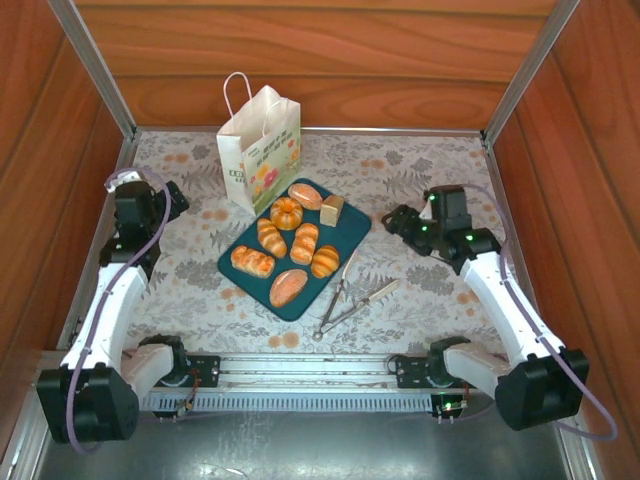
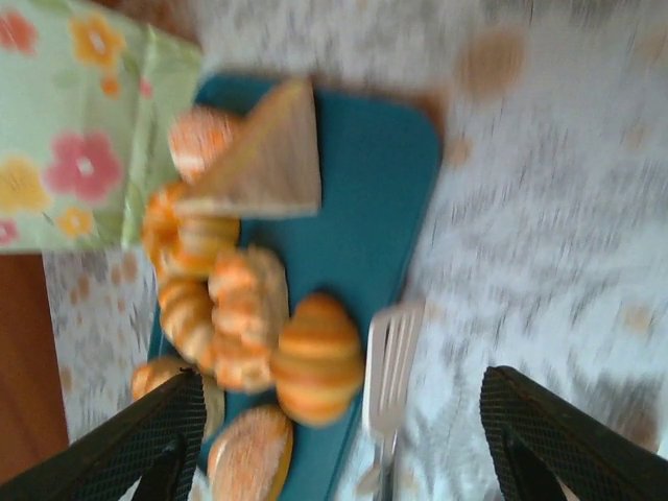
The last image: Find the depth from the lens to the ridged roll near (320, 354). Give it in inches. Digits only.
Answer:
10.6
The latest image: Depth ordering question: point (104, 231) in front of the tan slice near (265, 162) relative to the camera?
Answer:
No.
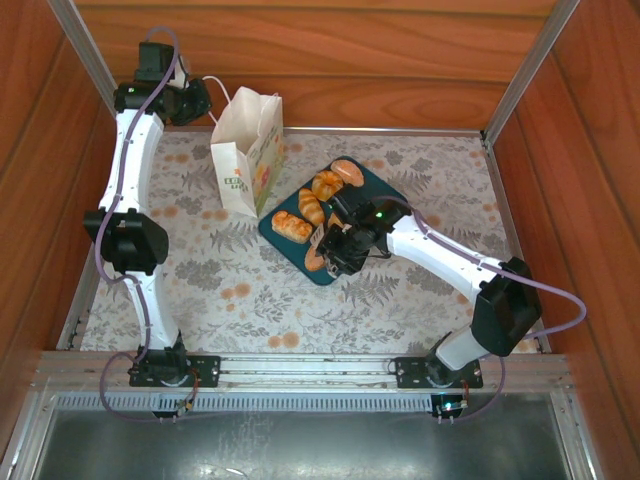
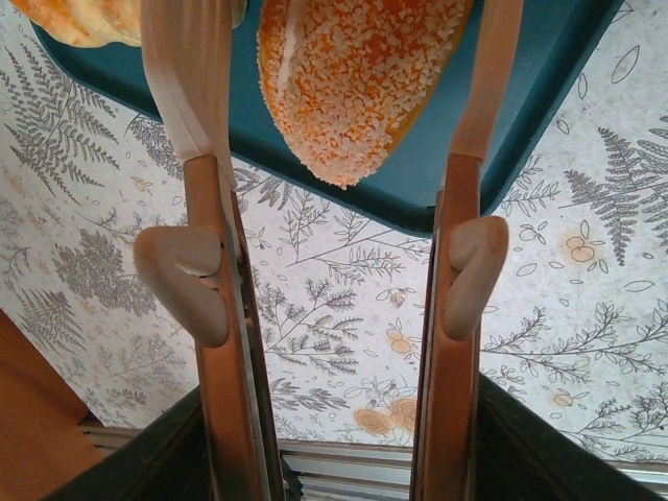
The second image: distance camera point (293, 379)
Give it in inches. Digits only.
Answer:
10.6
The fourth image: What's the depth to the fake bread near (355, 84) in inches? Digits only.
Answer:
4.8
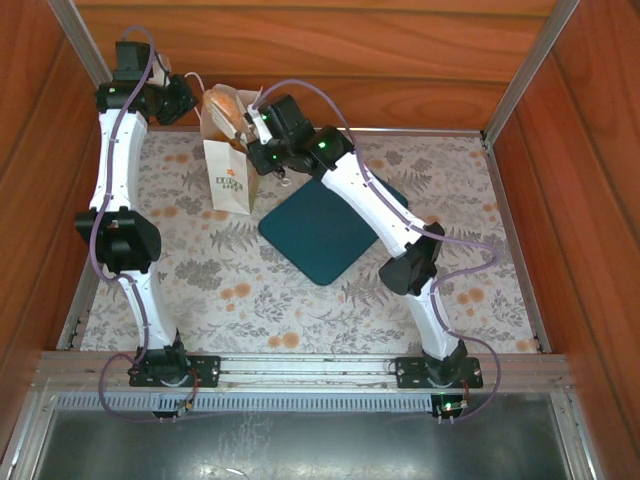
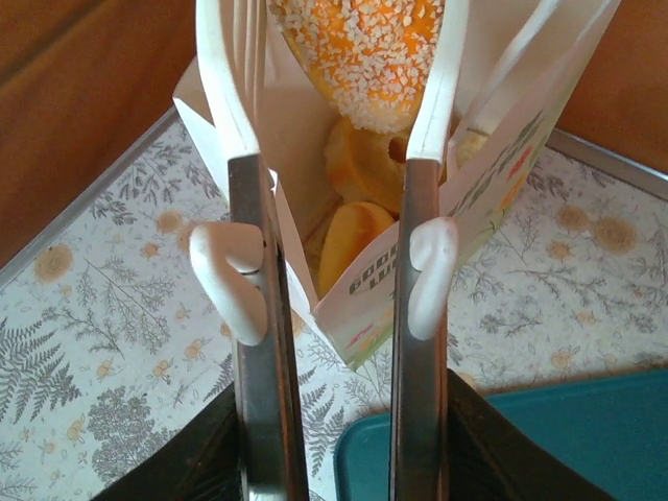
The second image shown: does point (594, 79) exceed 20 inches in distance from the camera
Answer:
No.
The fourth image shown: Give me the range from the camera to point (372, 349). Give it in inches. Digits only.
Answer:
10.4
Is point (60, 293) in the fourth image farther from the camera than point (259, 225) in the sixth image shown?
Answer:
Yes.
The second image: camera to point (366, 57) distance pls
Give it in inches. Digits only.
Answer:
11.4
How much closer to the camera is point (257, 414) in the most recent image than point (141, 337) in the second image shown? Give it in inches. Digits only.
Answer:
16.6
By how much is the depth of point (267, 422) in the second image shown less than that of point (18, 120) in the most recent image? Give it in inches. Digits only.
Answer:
5.0
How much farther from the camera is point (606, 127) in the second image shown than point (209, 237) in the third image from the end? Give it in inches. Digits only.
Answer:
5.1
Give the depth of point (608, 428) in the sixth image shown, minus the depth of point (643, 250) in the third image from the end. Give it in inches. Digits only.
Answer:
6.1
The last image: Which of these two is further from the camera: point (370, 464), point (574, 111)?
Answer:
point (574, 111)
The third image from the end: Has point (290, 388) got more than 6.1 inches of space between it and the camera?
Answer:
Yes.
